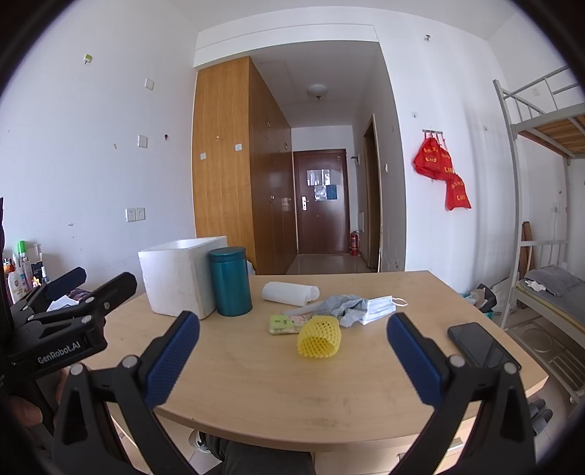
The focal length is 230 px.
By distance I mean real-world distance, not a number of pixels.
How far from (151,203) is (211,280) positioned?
127.9cm

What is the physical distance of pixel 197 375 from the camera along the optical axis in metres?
0.28

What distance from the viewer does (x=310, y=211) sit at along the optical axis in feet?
14.05

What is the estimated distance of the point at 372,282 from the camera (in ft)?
2.07

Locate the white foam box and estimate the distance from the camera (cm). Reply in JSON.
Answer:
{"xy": [179, 278], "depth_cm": 43.2}

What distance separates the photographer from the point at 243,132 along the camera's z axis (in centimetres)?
174.6

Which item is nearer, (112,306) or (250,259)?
(112,306)

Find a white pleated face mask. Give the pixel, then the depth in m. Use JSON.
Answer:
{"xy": [380, 309], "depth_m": 0.415}

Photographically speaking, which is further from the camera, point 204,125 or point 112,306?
point 204,125

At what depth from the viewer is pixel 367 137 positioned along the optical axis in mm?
2770

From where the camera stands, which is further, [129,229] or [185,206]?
[185,206]

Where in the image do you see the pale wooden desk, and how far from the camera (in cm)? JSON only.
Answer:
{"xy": [256, 395], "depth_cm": 24.2}

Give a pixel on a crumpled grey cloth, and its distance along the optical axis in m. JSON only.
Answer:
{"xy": [346, 307], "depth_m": 0.424}

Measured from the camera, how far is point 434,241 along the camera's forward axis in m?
1.58

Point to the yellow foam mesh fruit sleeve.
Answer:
(319,336)

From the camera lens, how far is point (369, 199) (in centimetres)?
300.1

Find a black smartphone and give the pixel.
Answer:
[483,345]

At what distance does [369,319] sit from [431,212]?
5.077 feet

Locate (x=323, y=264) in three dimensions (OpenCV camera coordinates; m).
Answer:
(0.506, 0.263, 3.658)

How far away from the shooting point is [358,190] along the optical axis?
383.5cm

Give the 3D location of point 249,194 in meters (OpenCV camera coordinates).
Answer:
(-0.369, -0.464, 1.846)

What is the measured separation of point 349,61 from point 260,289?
2459 millimetres

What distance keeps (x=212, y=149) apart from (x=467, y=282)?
264.5cm
